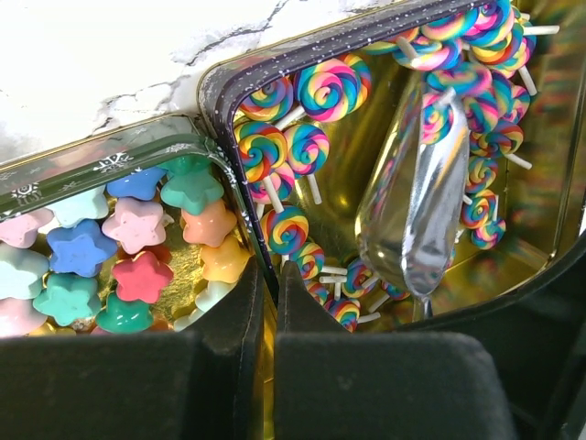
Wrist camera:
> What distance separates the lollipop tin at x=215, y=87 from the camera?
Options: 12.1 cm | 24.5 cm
12.1 cm
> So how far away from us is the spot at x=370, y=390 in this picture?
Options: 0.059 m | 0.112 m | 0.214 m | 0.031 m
0.031 m
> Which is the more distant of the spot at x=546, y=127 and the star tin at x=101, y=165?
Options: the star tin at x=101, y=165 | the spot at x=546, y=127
the spot at x=546, y=127
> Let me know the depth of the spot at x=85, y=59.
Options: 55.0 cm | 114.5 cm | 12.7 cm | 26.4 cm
12.7 cm
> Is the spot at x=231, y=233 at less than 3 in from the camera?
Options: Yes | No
No
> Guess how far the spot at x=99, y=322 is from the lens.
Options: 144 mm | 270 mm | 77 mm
144 mm
